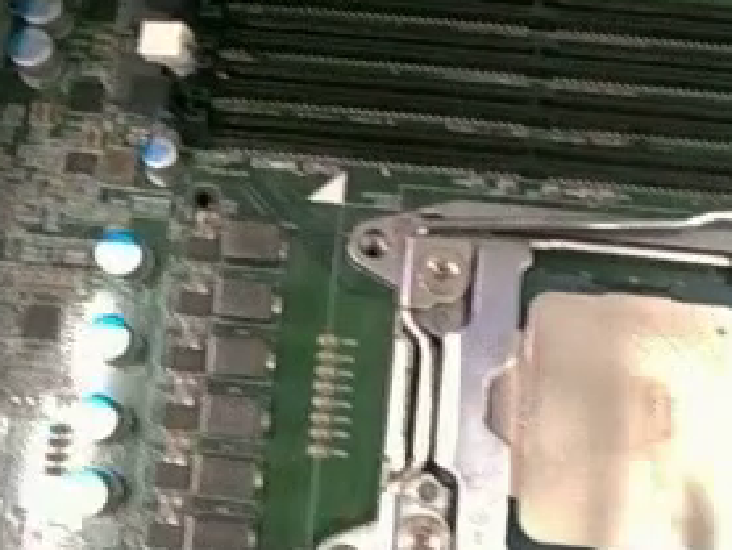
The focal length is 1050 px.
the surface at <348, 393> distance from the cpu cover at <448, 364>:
2 centimeters
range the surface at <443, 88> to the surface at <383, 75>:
1 centimeter
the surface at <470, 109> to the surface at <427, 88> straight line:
1 centimeter
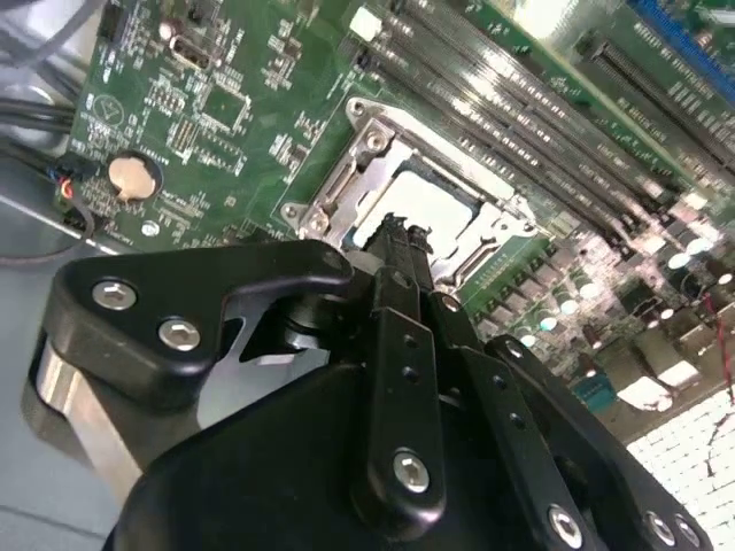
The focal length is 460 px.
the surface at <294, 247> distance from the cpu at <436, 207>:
10 centimeters
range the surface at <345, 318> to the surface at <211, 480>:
6 centimeters
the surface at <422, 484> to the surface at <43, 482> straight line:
13 centimeters
